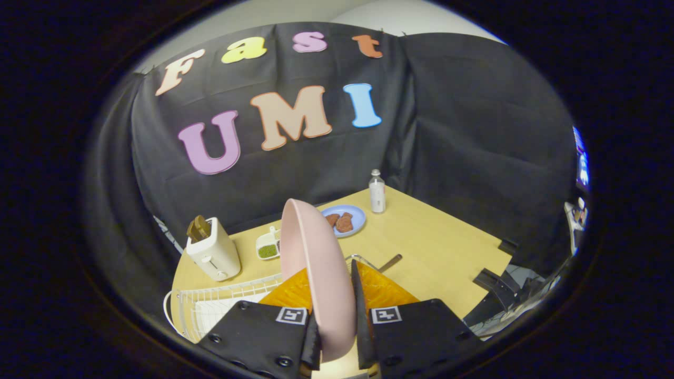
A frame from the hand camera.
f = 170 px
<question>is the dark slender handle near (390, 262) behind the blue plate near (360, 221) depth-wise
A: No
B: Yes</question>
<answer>A</answer>
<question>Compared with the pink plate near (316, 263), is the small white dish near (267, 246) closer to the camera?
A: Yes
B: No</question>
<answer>B</answer>
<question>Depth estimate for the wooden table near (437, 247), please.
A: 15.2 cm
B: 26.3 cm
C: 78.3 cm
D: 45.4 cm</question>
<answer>D</answer>
